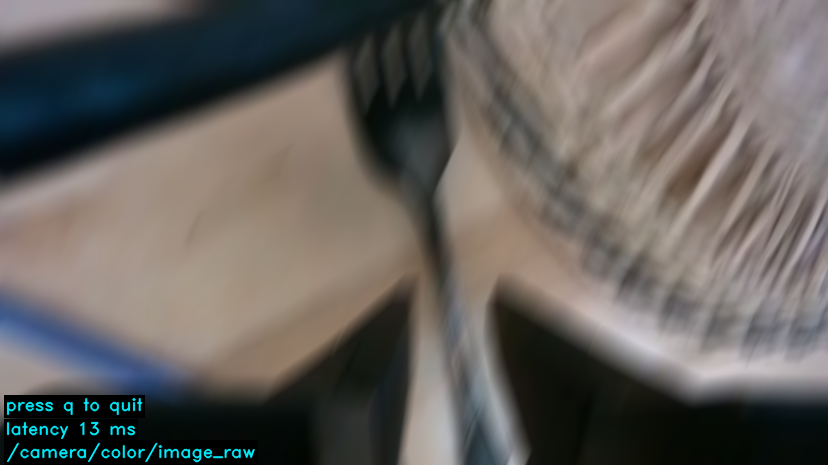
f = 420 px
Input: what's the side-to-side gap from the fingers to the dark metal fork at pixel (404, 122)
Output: left by 1.4 cm
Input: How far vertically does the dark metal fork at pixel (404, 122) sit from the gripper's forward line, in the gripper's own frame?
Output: up by 4.6 cm
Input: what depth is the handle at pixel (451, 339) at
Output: approximately 14.4 cm
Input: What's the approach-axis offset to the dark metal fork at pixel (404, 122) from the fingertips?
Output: approximately 2.0 cm
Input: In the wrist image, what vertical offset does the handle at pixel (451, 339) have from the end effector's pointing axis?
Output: down by 2.7 cm
